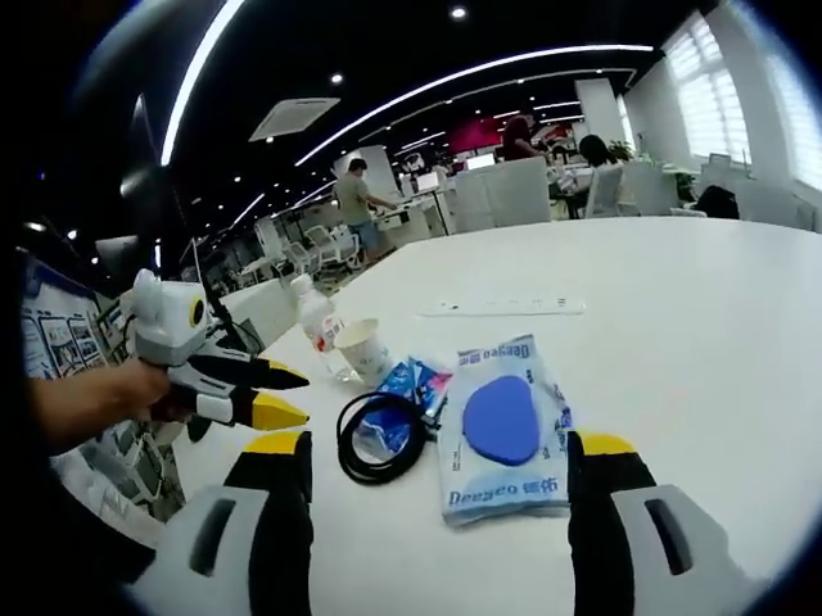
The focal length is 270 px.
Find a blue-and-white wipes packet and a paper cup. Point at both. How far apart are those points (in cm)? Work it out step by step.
Blue-and-white wipes packet: pixel (480, 488), depth ≈ 20.3 cm
Paper cup: pixel (357, 343), depth ≈ 34.6 cm
Difference across the image ≈ 18.3 cm
Depth difference = 34.6 - 20.3 = 14.3 cm
Straight-line distance = √(difference across the image² + depth difference²) = √(18.3² + 14.3²) = 23.2 cm
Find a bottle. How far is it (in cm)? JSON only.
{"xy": [317, 320], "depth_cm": 38.2}
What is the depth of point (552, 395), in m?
0.276
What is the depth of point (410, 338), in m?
0.497
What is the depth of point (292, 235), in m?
5.479
